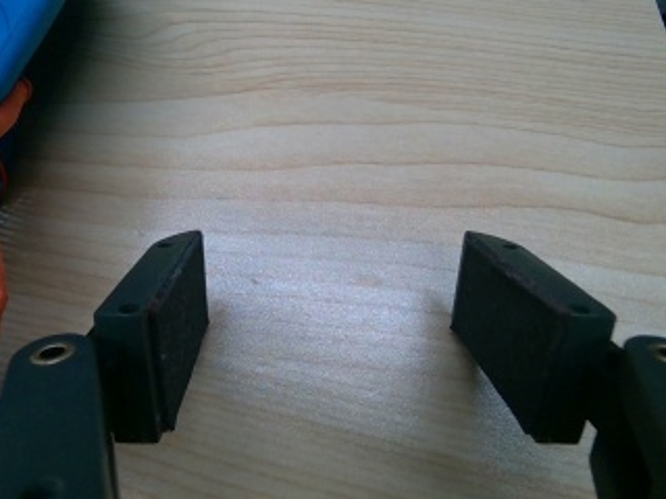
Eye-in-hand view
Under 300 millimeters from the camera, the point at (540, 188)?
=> Yes
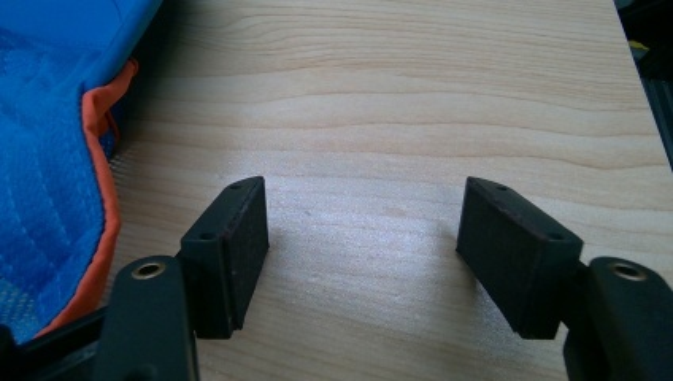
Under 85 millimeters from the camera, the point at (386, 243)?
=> No
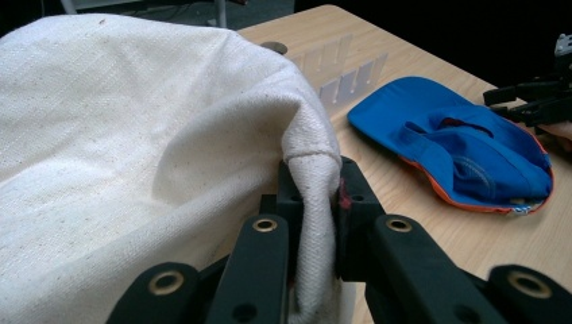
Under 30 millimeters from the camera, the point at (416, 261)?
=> No
